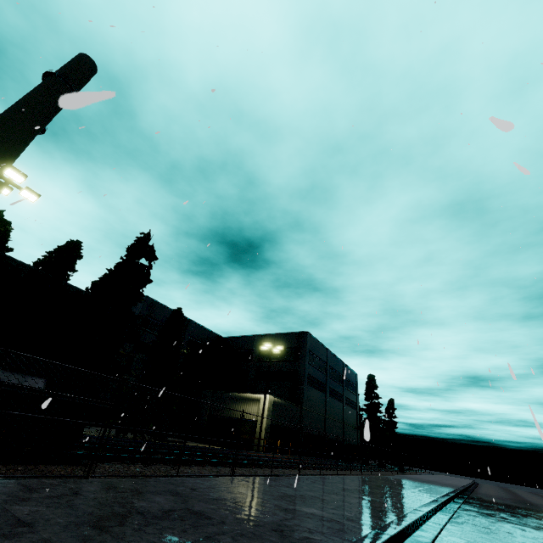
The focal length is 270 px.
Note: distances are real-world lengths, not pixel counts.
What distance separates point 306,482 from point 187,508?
7.75m

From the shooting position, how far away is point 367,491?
10.8 meters

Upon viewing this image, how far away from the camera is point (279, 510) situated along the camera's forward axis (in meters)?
5.62

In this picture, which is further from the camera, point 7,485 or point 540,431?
point 7,485

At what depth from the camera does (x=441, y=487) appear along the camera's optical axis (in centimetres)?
1952

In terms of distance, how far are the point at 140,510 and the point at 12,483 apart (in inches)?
92.5

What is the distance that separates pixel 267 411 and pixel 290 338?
45.0ft

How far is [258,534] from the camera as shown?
4.03 meters

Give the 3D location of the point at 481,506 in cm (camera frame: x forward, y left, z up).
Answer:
(1473, -1140, -1273)

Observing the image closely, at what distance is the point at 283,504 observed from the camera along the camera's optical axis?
6.23 meters

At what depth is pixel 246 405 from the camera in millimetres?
29359

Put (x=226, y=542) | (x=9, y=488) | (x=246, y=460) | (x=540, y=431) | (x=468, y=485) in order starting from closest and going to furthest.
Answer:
(x=540, y=431) → (x=226, y=542) → (x=9, y=488) → (x=246, y=460) → (x=468, y=485)

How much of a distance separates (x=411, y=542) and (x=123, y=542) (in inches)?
230

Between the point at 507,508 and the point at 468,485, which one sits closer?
the point at 507,508

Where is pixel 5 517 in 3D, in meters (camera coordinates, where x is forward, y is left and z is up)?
(3.21, 3.15, -2.91)

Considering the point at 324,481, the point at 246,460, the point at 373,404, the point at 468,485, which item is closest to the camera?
the point at 324,481

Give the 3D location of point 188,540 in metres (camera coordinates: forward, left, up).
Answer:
(3.42, 1.04, -3.38)

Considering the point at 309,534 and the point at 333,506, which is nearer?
the point at 309,534

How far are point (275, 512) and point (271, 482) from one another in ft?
14.6

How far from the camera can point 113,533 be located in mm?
3266

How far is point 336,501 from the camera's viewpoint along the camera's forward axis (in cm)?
757

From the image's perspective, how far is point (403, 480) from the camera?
66.3 feet

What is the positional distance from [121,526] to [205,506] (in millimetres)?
1967
